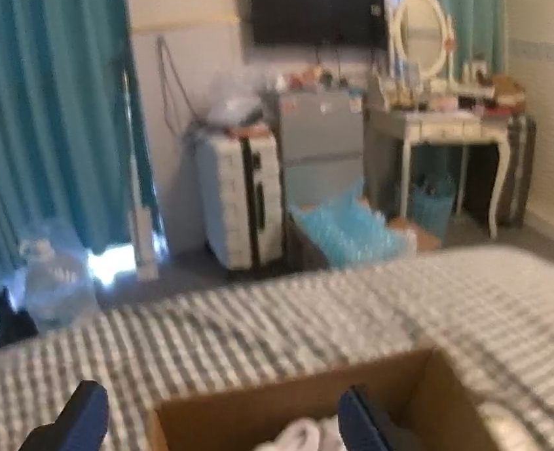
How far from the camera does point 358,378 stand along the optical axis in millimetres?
284

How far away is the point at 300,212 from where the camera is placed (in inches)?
63.68

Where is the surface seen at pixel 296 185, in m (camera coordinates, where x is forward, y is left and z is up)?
(1.739, -0.084, 0.174)

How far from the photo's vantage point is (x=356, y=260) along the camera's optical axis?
138.3cm

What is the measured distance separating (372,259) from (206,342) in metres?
1.037

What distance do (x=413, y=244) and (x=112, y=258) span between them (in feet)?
4.788

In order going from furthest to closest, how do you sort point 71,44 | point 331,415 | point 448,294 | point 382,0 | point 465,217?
point 465,217, point 382,0, point 71,44, point 448,294, point 331,415

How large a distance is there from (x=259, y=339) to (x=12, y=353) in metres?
0.305

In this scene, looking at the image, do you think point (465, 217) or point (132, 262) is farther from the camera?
point (465, 217)

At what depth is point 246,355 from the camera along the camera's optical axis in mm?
411

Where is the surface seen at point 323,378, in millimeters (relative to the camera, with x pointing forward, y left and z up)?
(271, -35, -107)

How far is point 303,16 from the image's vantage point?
180.2 cm

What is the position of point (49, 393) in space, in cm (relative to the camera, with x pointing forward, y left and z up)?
(35.3, 24.0, -17.4)

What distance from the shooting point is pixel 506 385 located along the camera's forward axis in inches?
14.40

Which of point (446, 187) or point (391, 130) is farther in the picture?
point (446, 187)

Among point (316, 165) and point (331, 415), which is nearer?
point (331, 415)

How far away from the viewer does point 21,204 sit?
68.96 inches

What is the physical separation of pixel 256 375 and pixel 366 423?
31.5 centimetres

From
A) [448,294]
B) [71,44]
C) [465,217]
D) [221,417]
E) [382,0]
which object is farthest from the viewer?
[465,217]

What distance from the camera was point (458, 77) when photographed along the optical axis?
2.154 m

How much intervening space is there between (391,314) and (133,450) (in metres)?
0.347

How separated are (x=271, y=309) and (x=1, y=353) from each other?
0.347 metres

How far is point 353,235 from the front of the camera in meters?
1.458
